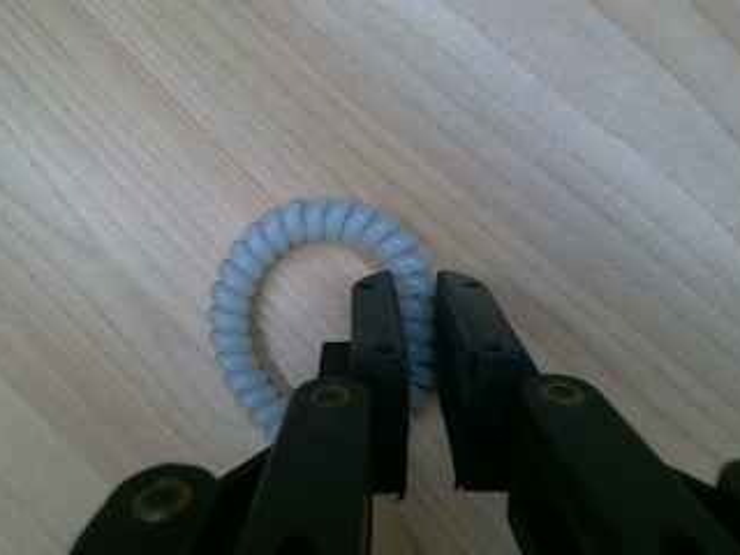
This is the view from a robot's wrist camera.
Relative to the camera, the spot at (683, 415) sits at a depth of 4.3 in.
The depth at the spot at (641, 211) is 4.2 in.
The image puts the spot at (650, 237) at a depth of 4.2 in.
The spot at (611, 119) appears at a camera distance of 4.2 in.
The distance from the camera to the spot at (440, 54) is 4.3 in.
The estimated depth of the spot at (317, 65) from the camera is 4.4 in.
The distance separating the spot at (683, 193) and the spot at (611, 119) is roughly 0.9 in.
